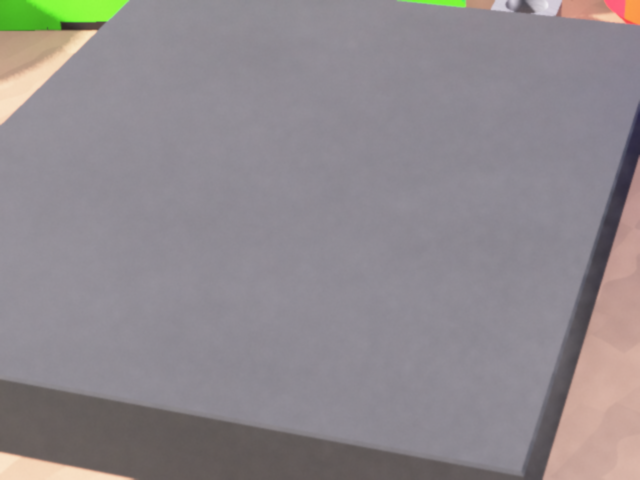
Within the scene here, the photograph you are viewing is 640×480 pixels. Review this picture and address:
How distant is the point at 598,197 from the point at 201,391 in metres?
0.143

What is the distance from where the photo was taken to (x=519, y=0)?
612 millimetres

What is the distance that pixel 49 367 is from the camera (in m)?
0.393

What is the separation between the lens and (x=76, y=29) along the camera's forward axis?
0.629 m

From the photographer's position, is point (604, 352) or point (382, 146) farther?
point (382, 146)

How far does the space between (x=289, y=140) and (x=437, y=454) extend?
15.9 cm

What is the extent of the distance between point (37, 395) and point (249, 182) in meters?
0.110

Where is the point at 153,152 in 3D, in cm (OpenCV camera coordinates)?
(-5.3, -2.8, 48.6)

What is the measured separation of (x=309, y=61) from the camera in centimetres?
53.8

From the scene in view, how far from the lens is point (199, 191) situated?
1.524ft

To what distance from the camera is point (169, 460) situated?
0.387m

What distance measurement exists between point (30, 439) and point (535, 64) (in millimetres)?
229

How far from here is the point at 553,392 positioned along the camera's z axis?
385mm

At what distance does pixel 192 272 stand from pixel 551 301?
0.100m

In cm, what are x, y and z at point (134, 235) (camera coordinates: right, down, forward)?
(-5.4, -0.1, 44.5)

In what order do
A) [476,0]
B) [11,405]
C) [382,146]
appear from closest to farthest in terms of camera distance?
[11,405] < [382,146] < [476,0]

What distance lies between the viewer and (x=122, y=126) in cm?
50.1

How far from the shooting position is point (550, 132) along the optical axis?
0.488 meters

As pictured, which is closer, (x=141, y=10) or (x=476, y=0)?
(x=141, y=10)

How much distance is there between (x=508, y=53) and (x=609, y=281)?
110 millimetres

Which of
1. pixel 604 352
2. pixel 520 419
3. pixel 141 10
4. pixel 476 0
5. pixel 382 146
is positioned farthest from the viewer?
pixel 476 0

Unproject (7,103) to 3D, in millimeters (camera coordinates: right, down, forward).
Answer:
(-118, -52, 577)
